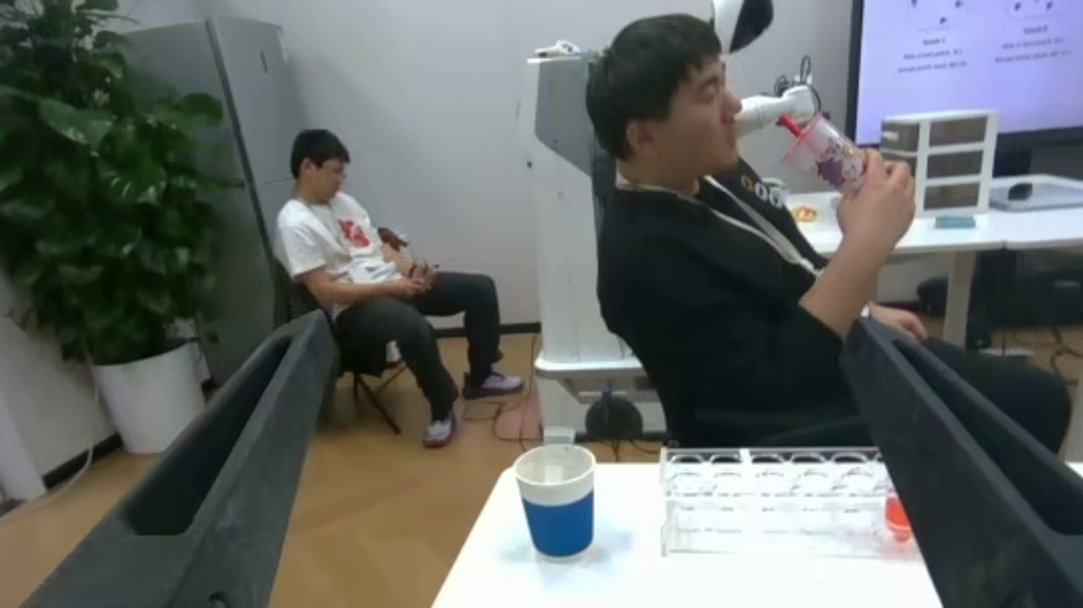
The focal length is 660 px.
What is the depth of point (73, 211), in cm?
231.5
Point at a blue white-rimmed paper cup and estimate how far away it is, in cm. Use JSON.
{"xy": [554, 467], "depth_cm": 63.5}
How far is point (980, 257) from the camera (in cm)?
279.6
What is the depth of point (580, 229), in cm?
213.1
